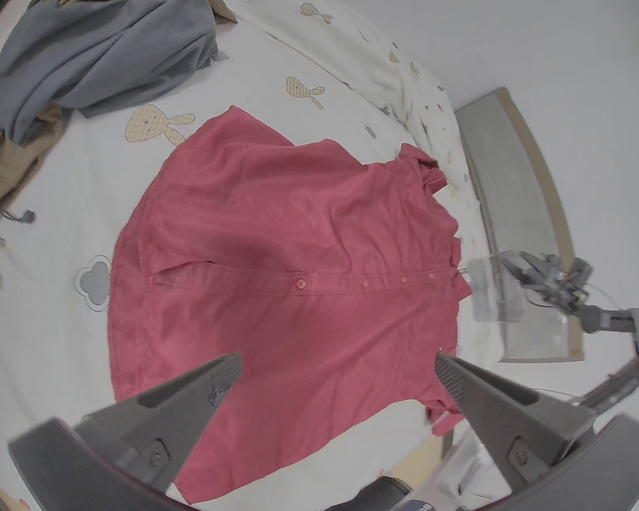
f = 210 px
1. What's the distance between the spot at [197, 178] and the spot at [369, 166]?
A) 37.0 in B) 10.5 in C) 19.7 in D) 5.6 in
B) 10.5 in
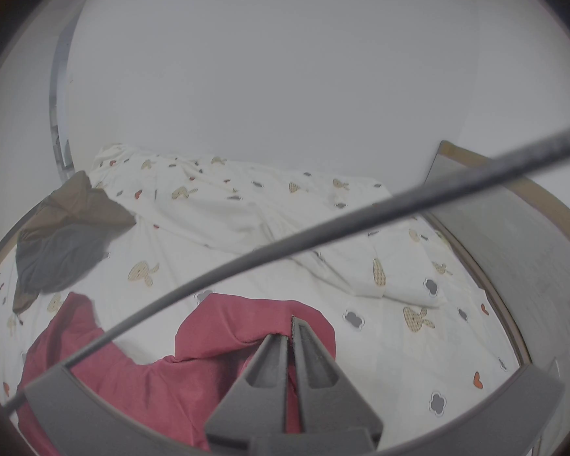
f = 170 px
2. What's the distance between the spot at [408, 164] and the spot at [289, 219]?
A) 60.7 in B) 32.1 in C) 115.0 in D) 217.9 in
B) 32.1 in
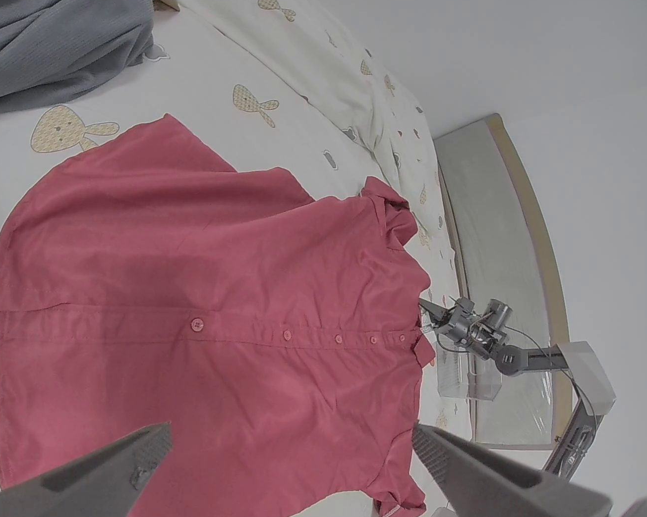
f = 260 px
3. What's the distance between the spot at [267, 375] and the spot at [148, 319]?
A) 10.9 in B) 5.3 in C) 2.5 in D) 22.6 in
B) 5.3 in
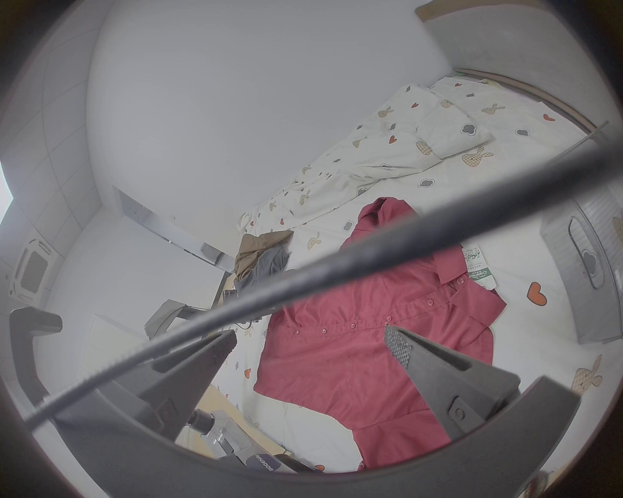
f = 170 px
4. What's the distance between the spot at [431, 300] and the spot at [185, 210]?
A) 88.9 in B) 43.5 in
A) 88.9 in
